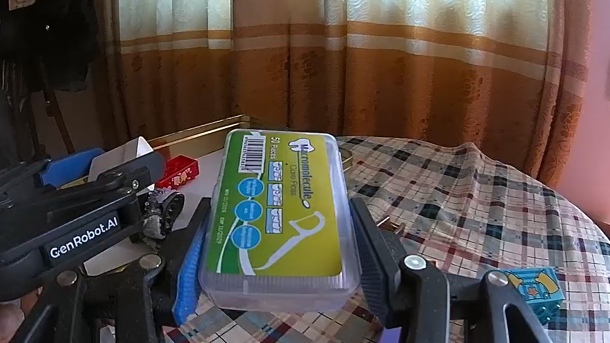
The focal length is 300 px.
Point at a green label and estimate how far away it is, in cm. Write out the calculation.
Pixel: (275, 210)
Edges: (217, 201), (334, 206)
Apparent span = sqrt((334 - 217)**2 + (206 - 201)**2) = 117 px
Actual span ~ 4.2 cm
Depth = focal length * actual span / apparent span = 300 * 4.2 / 117 = 10.8 cm
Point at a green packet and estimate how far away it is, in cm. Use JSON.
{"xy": [280, 247], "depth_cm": 8.9}
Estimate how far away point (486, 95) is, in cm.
56.5
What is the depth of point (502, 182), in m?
0.310
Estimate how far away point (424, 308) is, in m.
0.054
